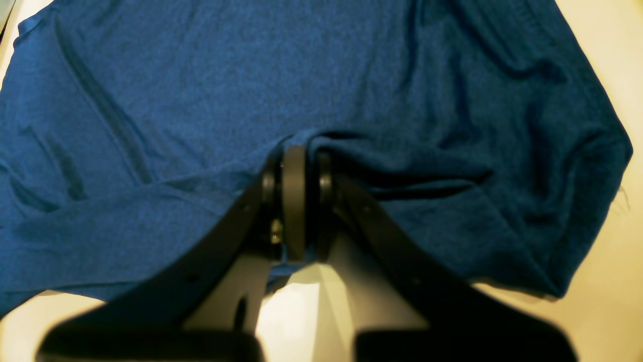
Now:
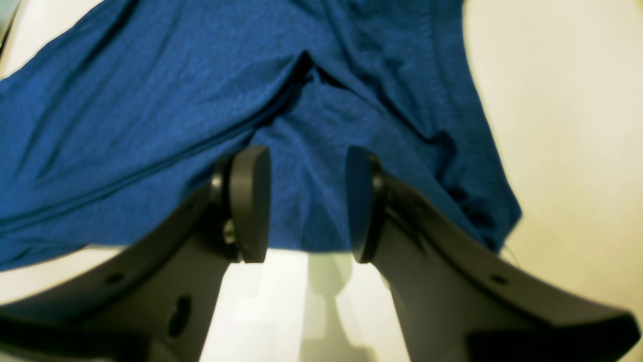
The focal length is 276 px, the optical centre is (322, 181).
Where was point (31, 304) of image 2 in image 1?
on the gripper
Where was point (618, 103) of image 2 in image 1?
out of view
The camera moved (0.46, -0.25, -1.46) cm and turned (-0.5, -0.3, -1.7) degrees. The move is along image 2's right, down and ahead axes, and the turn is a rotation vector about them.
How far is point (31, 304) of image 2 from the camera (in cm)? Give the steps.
Same point in image 1: it moves with the camera, so can't triangulate
Estimated depth: about 4.5 cm
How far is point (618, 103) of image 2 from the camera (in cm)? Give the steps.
Same point in image 1: out of view, so can't triangulate
Estimated depth: about 12.4 cm
